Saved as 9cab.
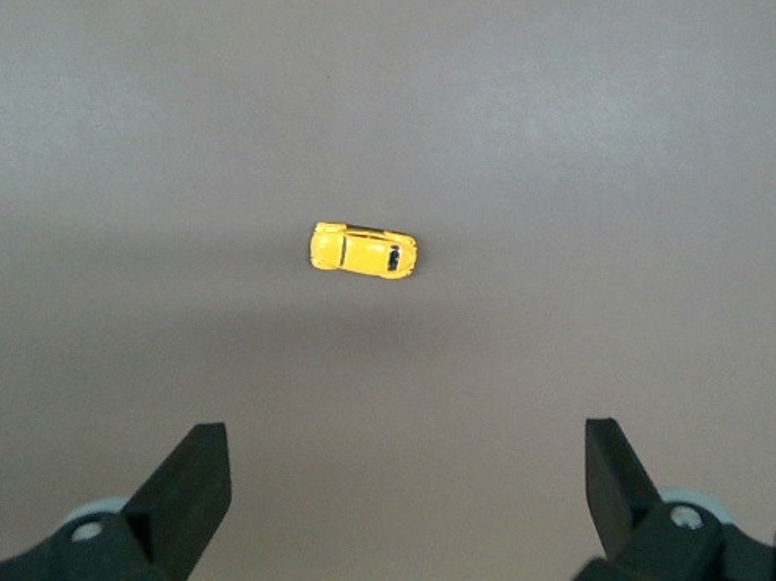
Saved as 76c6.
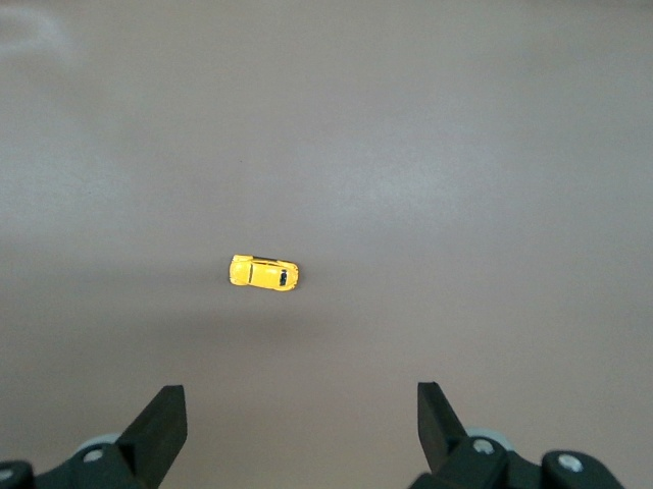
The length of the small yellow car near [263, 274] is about 10.3 centimeters.
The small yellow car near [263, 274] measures 4.4 centimeters across.
